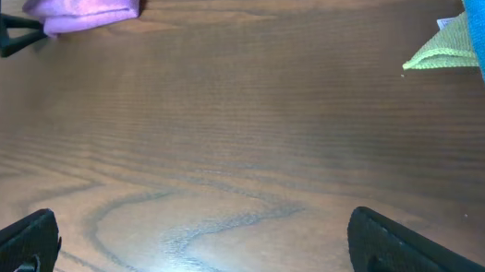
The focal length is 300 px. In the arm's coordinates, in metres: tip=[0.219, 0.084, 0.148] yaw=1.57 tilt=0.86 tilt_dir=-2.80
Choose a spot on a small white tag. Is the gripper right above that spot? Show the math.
Small white tag: pixel (442, 21)
Going straight down, the gripper lands at: (271, 234)
Gap right in the picture ≈ 0.149 m
Gap up in the picture ≈ 0.161 m
Picture right, in the arm's axes = (cos(yaw), sin(yaw)) = (cos(1.57), sin(1.57)) = (0.001, 1.000)
Picture up, in the arm's axes = (-sin(yaw), cos(yaw)) = (-1.000, 0.001)
Move = gap right · picture right + gap up · picture up = 0.149 · (0.001, 1.000) + 0.161 · (-1.000, 0.001) = (-0.161, 0.149) m
Goal = tip + move = (0.219, 0.084) + (-0.161, 0.149) = (0.058, 0.233) m
Length of the move = √((-0.161)² + 0.149²) = 0.219 m
Lined up (within 0.02 m)? 0.219 ≥ 0.02, so no
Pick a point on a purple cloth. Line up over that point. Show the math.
Purple cloth: pixel (95, 2)
Going straight down, the gripper lands at: (271, 234)
Gap right in the picture ≈ -0.177 m
Gap up in the picture ≈ 0.253 m
Picture right, in the arm's axes = (cos(yaw), sin(yaw)) = (cos(1.57), sin(1.57)) = (0.001, 1.000)
Picture up, in the arm's axes = (-sin(yaw), cos(yaw)) = (-1.000, 0.001)
Move = gap right · picture right + gap up · picture up = -0.177 · (0.001, 1.000) + 0.253 · (-1.000, 0.001) = (-0.253, -0.177) m
Goal = tip + move = (0.219, 0.084) + (-0.253, -0.177) = (-0.034, -0.093) m
Length of the move = √((-0.253)² + (-0.177)²) = 0.309 m
Lined up already (within 0.02 m)? 0.309 ≥ 0.02, so no
